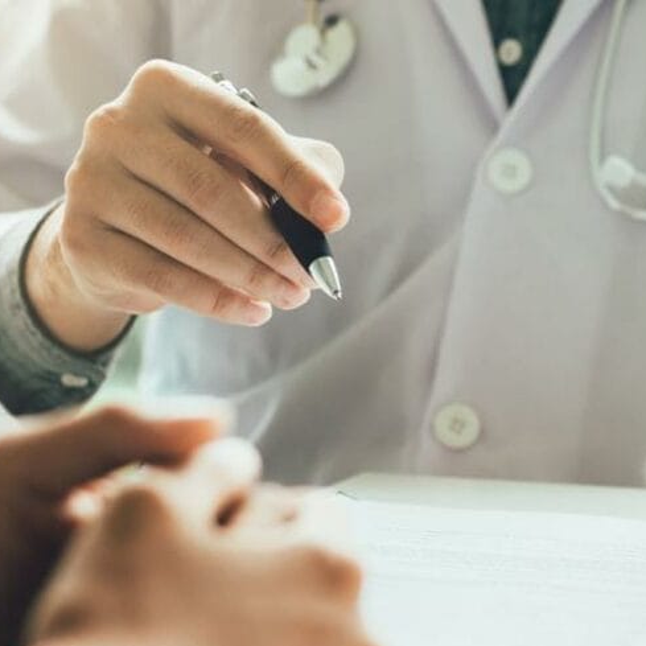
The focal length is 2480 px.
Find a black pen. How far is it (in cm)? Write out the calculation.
Location: (293, 222)
Edges: (217, 71), (336, 299)
Size in pixels = sqrt((336 - 217)^2 + (299 - 71)^2) = 257 px
Actual size ≈ 10.0 cm
Depth = focal length * actual size / size in pixels = 2480 * 10.0 / 257 = 96.5 cm
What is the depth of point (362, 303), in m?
1.243
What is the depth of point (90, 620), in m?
0.639
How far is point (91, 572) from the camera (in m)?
0.651
